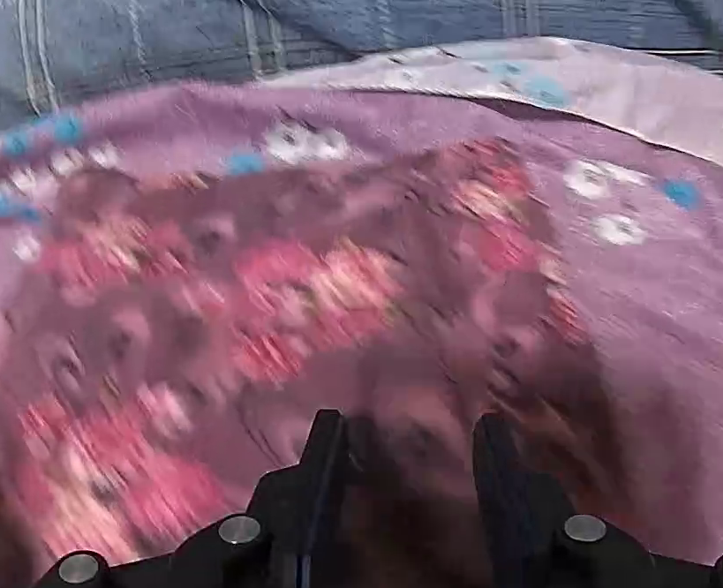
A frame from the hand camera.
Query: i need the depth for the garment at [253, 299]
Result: 171 mm.
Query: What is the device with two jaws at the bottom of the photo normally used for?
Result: Grasping and holding objects
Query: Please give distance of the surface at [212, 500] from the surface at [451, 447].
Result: 63 mm.
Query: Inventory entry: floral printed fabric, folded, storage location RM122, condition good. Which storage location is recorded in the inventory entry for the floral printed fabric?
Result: RM122
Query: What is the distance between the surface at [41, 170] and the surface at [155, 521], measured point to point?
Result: 269 mm.
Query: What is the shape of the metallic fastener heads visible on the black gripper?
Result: Round
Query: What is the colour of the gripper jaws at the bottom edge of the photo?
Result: Black
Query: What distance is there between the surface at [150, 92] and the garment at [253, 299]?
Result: 179 mm.
